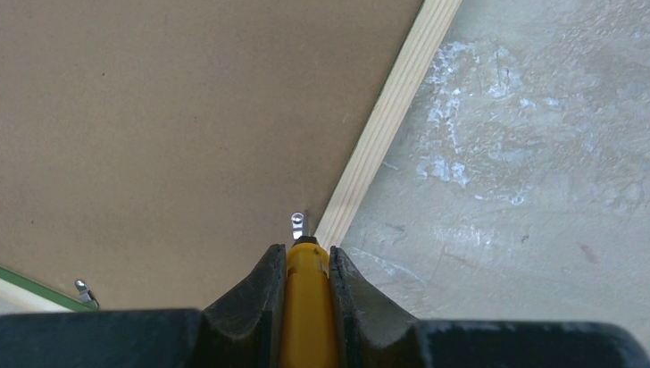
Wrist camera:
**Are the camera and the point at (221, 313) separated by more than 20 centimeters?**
no

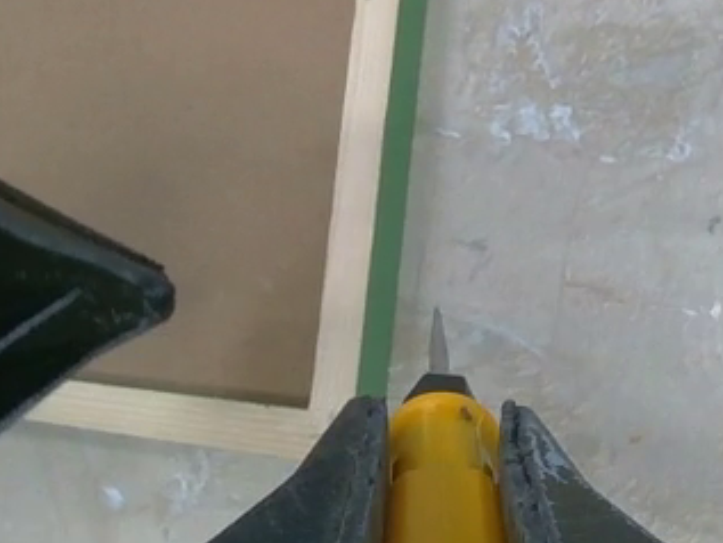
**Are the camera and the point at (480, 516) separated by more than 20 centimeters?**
no

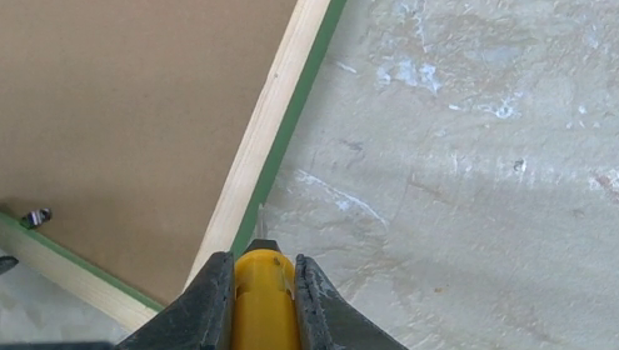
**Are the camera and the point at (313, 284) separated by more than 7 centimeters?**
yes

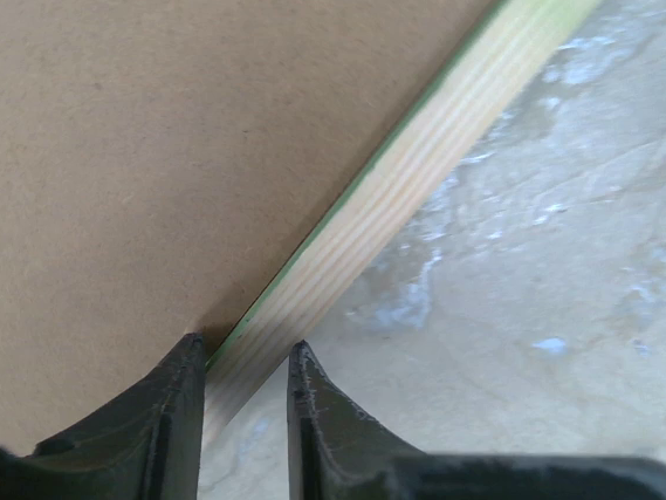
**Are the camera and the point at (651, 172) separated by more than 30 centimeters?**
no

